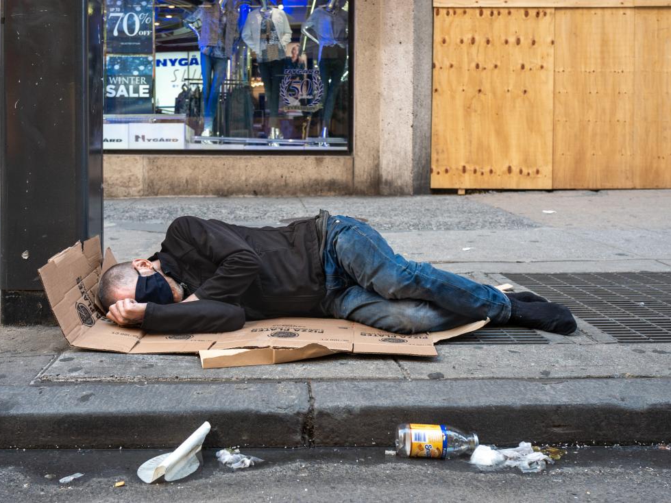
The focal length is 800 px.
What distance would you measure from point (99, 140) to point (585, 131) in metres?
6.84

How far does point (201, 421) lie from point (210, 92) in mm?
7287

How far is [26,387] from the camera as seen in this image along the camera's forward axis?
297cm

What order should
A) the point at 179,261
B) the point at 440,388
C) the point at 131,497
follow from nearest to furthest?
the point at 131,497 → the point at 440,388 → the point at 179,261

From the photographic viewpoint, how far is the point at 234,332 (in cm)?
357

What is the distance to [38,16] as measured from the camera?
3.58 m

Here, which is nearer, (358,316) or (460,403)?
(460,403)

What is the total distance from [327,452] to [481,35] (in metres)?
7.29

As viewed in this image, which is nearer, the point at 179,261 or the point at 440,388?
the point at 440,388

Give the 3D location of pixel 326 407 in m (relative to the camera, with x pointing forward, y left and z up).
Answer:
(2.86, 0.03, -0.56)

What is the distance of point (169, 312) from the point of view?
3437 millimetres

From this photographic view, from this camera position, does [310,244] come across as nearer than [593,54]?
Yes

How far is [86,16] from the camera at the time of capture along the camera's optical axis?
363 cm

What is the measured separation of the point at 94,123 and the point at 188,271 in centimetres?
84

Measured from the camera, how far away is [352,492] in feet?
8.25

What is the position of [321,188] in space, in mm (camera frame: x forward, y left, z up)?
(9429, 170, 747)

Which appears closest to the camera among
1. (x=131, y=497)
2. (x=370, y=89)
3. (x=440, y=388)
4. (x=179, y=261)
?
(x=131, y=497)

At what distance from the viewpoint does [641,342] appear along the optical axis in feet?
12.0

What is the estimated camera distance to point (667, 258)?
5.70 m

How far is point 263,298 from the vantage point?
12.3ft

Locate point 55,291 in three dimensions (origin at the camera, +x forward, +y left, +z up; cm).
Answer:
(331, 116, -17)

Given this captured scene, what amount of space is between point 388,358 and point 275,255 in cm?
75

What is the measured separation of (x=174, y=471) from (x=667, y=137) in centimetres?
838
